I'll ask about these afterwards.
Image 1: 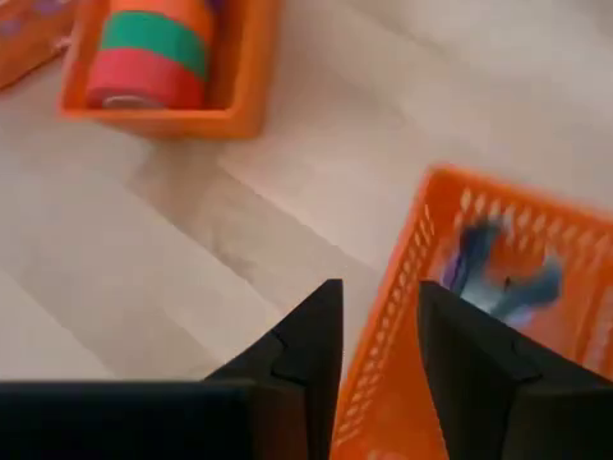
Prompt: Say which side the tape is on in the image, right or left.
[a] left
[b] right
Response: a

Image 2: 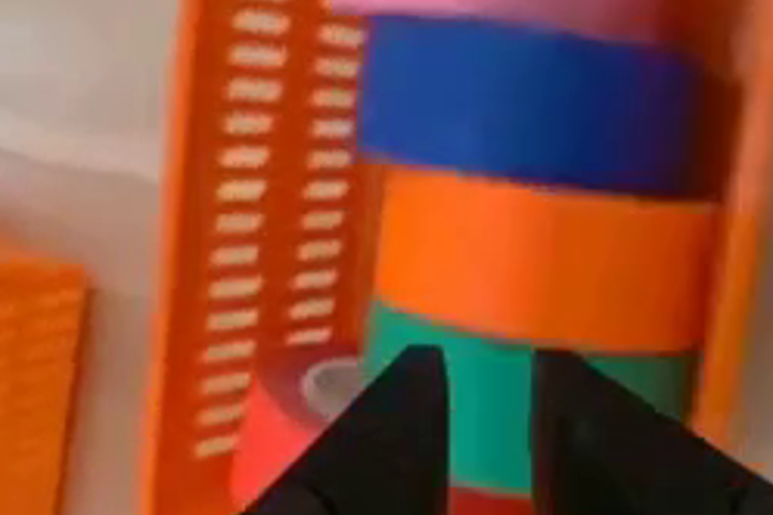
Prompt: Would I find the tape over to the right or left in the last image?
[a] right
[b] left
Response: a

